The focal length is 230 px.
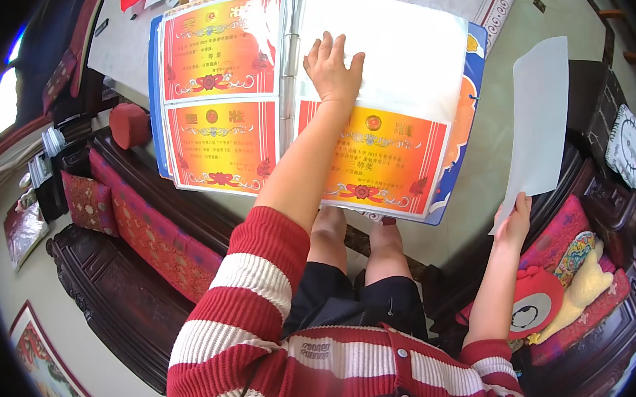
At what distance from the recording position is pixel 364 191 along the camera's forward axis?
45.9 centimetres

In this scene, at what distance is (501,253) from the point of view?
28.7cm

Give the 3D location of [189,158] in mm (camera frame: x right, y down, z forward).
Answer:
(-305, -94, 473)

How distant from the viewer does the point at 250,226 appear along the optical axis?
0.846ft

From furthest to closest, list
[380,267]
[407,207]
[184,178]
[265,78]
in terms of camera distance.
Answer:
[380,267] → [184,178] → [407,207] → [265,78]

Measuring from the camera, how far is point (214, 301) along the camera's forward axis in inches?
7.47

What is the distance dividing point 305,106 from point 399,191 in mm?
250

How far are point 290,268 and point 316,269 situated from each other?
33.0 centimetres

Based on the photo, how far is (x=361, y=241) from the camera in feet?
3.893

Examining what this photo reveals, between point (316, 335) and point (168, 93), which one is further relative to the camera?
point (168, 93)

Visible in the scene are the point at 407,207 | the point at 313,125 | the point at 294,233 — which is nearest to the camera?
the point at 294,233

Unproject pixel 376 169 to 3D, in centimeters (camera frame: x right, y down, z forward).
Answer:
(11.3, -5.7, 43.2)

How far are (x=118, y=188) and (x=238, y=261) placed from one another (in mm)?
1225

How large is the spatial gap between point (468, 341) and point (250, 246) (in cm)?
40.8

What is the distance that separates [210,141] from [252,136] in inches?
4.21

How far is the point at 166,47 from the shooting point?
337 mm

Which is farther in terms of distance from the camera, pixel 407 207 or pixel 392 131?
pixel 407 207

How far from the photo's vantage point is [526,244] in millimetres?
539

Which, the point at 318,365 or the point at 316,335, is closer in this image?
the point at 318,365

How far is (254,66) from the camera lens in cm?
34.8

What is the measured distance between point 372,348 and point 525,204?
0.350 metres

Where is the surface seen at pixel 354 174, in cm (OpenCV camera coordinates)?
(7.3, -4.8, 44.7)

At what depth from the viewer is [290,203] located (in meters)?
0.285
